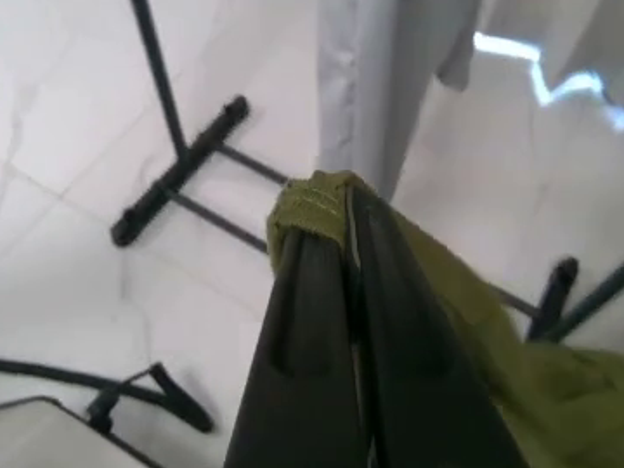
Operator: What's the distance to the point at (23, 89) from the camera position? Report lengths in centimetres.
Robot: Close to 121.5 cm.
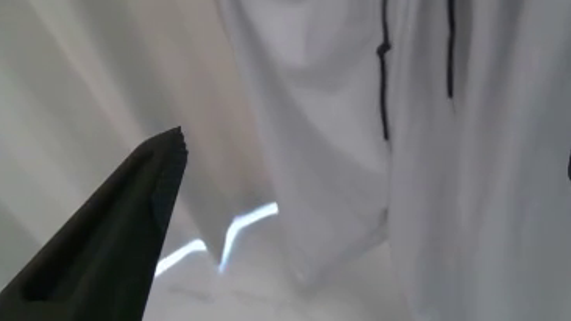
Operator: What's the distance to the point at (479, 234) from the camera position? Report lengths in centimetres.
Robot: Close to 38.4 cm.
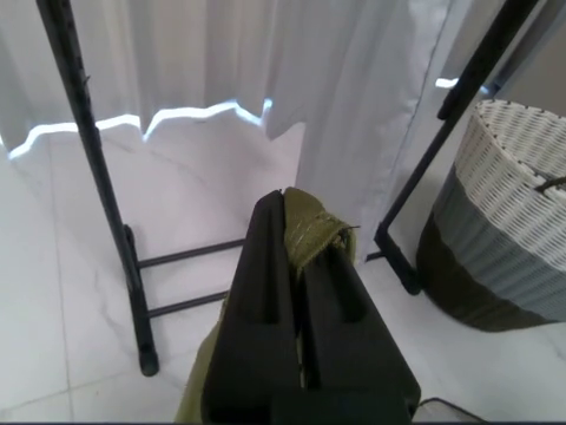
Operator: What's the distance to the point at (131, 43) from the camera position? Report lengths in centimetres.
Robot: Close to 106.1 cm.
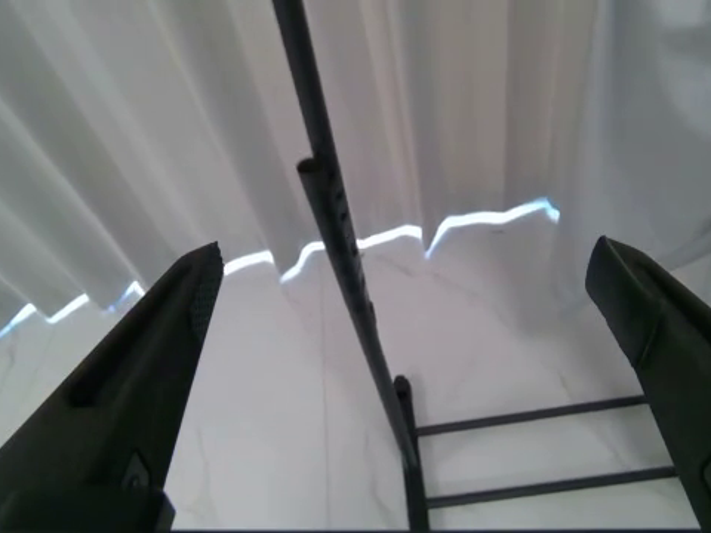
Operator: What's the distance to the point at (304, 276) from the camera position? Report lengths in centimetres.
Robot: Close to 134.8 cm.
